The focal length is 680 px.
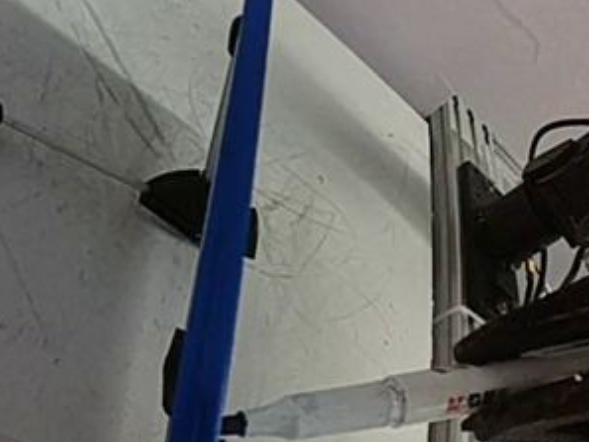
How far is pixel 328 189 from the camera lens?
50.2 cm

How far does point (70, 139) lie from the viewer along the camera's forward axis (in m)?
0.345

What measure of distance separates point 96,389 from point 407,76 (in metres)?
0.534

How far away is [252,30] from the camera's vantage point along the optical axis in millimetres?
122

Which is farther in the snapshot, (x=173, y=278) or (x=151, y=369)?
(x=173, y=278)

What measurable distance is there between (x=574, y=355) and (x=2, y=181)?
0.262 meters

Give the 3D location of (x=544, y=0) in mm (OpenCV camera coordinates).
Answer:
(267, -219, 649)

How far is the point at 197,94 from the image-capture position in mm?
447

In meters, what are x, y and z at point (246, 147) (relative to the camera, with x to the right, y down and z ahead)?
(-0.007, -0.011, 0.101)

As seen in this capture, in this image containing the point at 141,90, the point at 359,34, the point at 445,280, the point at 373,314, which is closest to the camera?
the point at 141,90

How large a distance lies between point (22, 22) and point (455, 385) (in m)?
0.337

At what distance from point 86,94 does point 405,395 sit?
30.5cm

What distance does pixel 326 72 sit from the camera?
0.609 meters

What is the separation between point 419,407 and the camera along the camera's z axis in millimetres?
119

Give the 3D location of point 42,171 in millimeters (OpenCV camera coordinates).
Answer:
(-125, -24, 320)

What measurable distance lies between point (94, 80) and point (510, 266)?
41.5cm

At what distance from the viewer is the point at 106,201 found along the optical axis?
13.42 inches

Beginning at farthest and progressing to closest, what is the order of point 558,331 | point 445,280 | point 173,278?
point 445,280
point 173,278
point 558,331

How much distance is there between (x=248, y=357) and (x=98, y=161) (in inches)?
5.25

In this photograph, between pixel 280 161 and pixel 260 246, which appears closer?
pixel 260 246

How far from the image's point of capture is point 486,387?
4.91 inches

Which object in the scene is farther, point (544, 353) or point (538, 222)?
point (538, 222)

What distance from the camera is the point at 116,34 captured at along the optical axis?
0.418 meters
